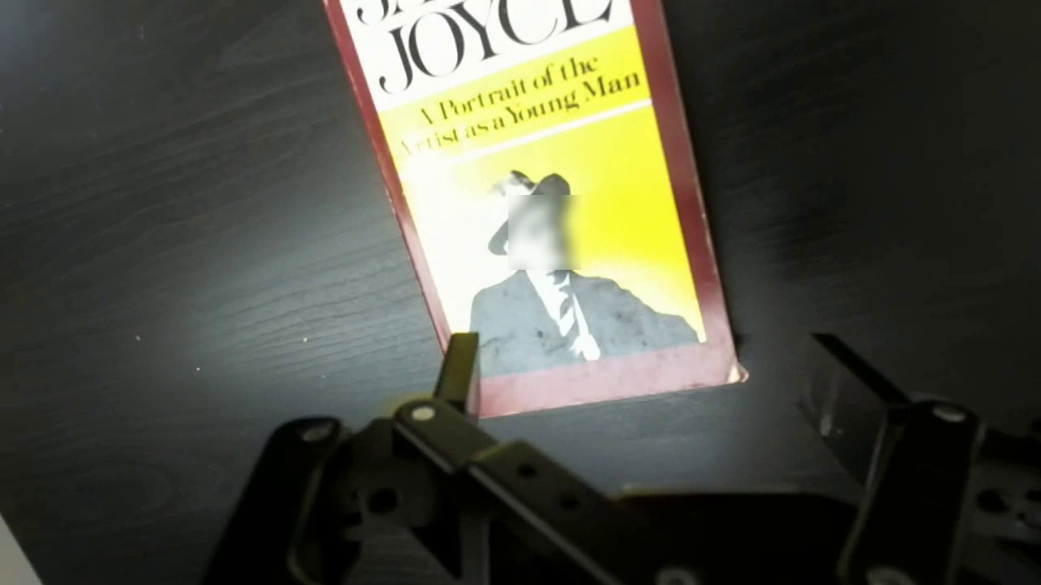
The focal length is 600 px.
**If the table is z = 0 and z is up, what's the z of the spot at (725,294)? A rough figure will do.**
approx. 0 millimetres

